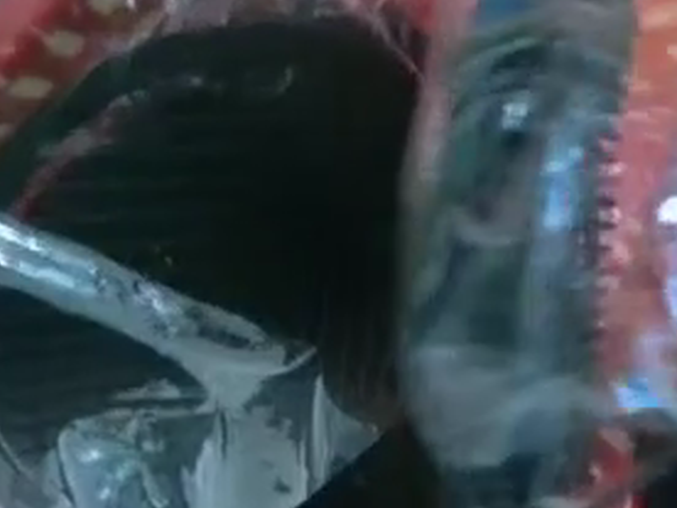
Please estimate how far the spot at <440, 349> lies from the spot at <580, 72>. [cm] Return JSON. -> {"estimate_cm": 3.1}
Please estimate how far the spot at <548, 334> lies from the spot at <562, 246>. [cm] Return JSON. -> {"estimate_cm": 0.9}
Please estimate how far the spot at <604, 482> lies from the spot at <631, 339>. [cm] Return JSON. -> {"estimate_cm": 1.5}
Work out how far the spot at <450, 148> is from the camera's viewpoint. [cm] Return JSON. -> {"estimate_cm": 8.4}
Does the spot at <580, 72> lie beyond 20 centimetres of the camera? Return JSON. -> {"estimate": false}
